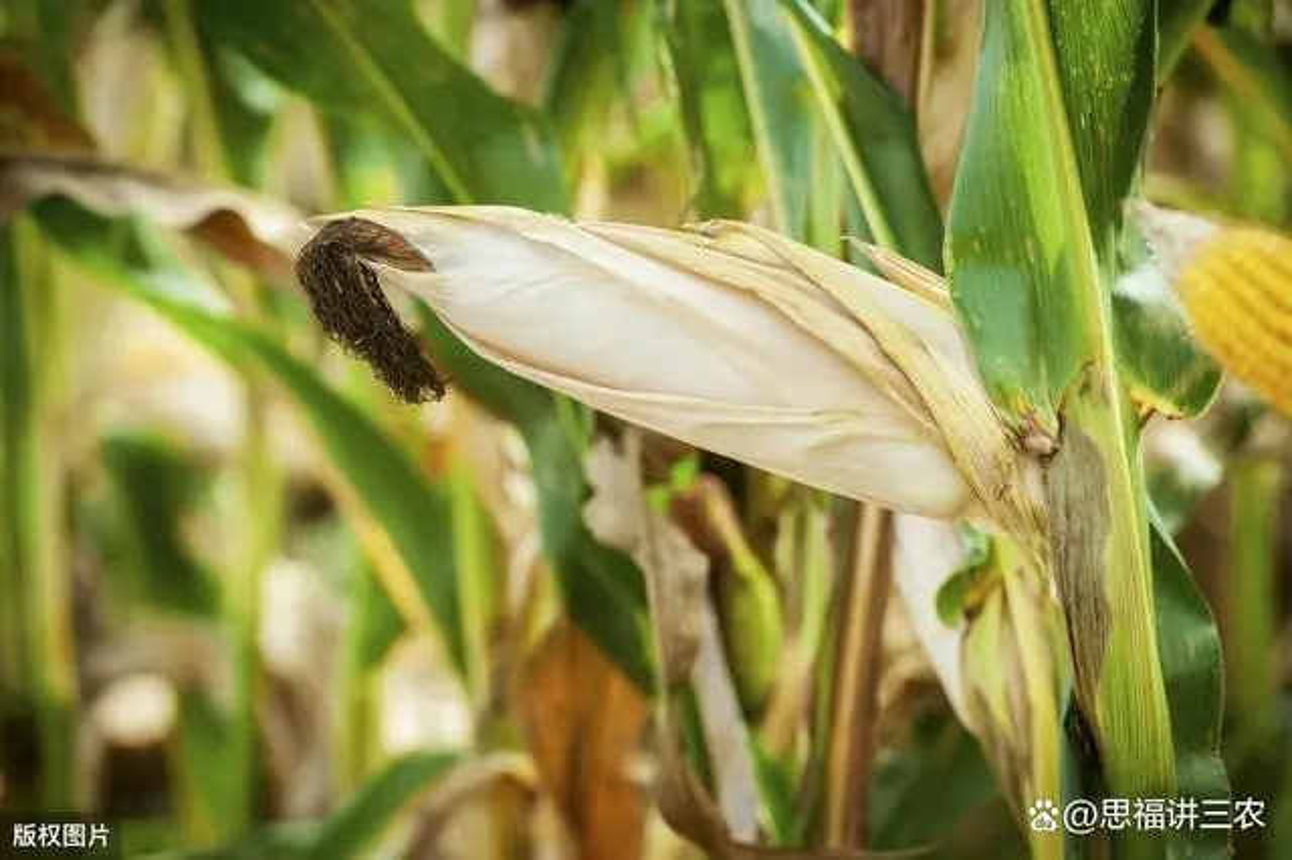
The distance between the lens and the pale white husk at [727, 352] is 79.5 cm.
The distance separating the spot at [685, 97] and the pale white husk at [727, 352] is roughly 16.8 cm.
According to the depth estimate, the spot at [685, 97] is 92.7 cm from the camera.
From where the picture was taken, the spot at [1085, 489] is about 77.9 cm away.
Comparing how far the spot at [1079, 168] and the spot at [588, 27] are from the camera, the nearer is the spot at [1079, 168].
